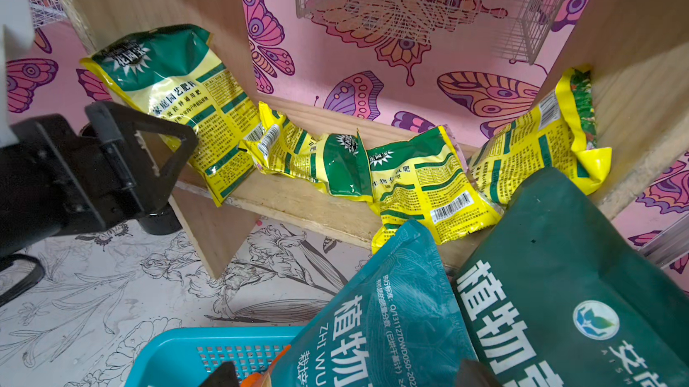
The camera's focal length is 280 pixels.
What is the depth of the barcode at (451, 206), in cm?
24.2
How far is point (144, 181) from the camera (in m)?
0.18
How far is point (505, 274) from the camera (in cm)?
19.7
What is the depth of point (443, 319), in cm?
20.5
